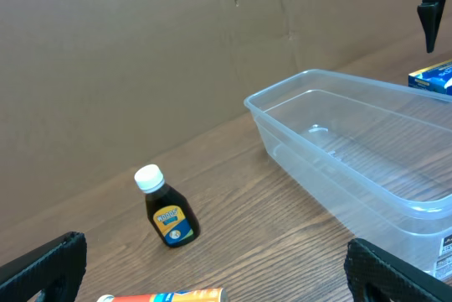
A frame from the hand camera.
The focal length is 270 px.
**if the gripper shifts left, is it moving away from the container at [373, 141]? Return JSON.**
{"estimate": true}

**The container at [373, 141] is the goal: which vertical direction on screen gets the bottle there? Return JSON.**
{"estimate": "up"}

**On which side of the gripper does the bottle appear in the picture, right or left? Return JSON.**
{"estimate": "left"}

